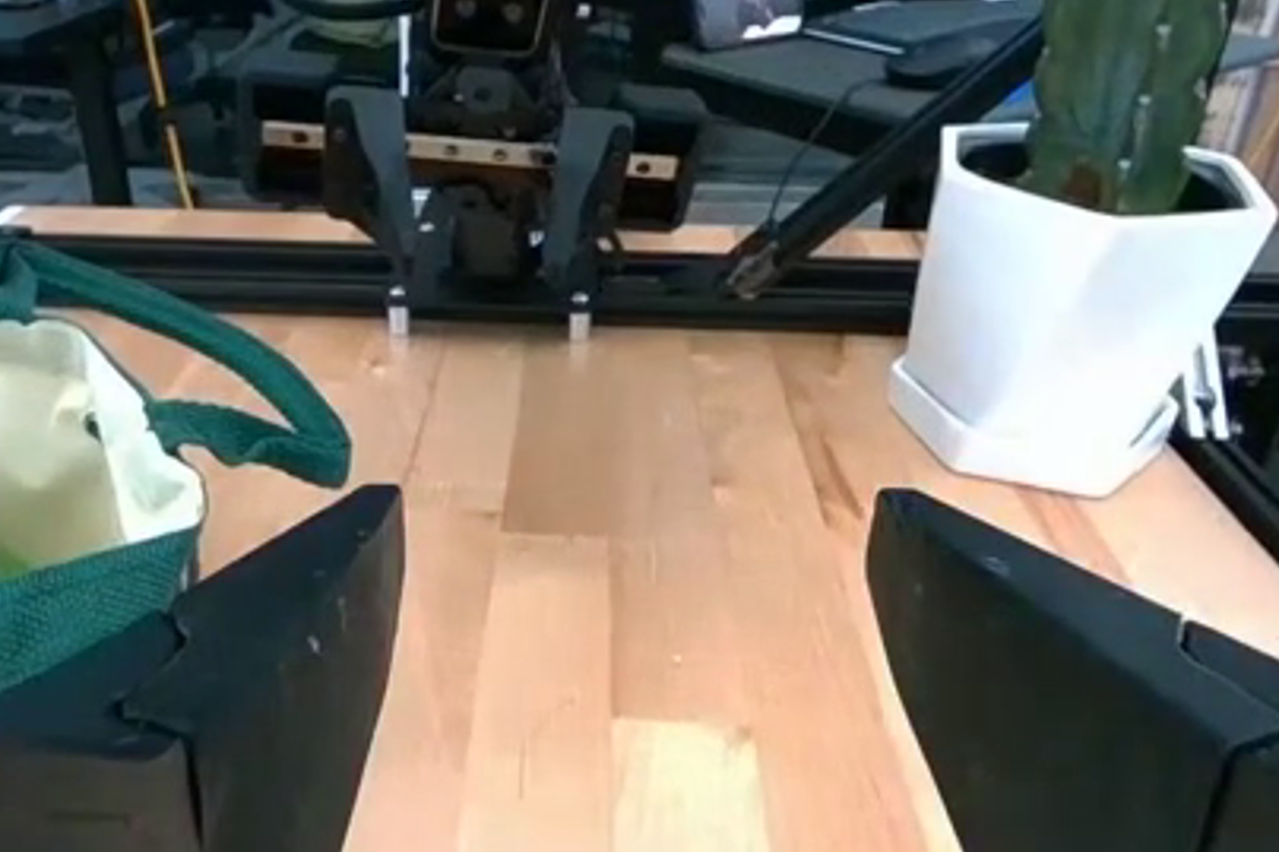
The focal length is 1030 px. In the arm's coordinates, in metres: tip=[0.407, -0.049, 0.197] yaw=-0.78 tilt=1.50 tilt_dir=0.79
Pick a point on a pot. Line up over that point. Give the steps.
Pot: pixel (1074, 296)
Going straight down, the gripper lands: below the picture
Gap right in the picture ~ 0.218 m
Gap up in the picture ~ 0.313 m
Picture right, in the arm's axes = (cos(yaw), sin(yaw)) = (cos(-0.78), sin(-0.78)) = (0.711, -0.703)
Picture up, in the arm's axes = (-sin(yaw), cos(yaw)) = (0.703, 0.711)
Move = gap right * picture right + gap up * picture up = 0.218 * (0.711, -0.703) + 0.313 * (0.703, 0.711) = (0.375, 0.069) m
Target = tip + move = (0.407, -0.049) + (0.375, 0.069) = (0.782, 0.020) m
Length of the move = sqrt(0.375**2 + 0.069**2) = 0.381 m
Lined up to begin with (within 0.02 m)? 0.381 >= 0.02, so no
